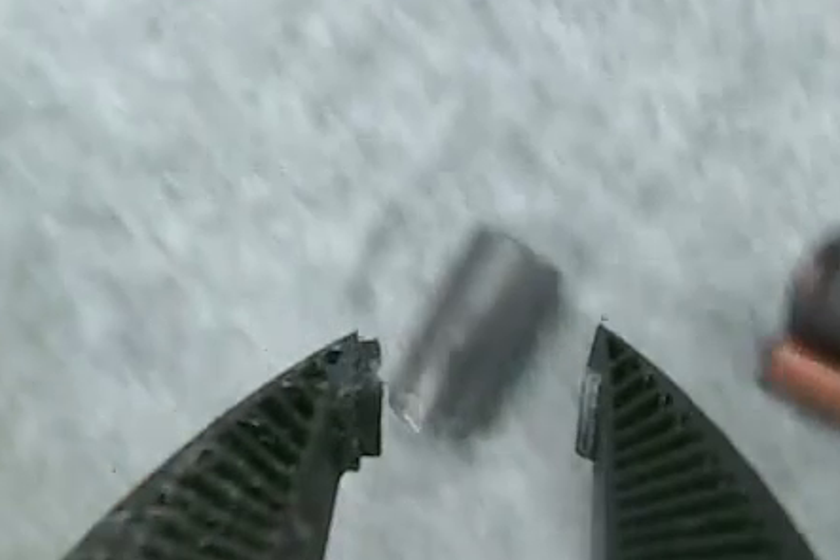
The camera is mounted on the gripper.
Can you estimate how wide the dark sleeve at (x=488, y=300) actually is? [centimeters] approx. 2.1 centimeters
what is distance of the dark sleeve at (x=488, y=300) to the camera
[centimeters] approx. 14.5 centimeters
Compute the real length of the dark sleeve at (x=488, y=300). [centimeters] approx. 3.8 centimeters
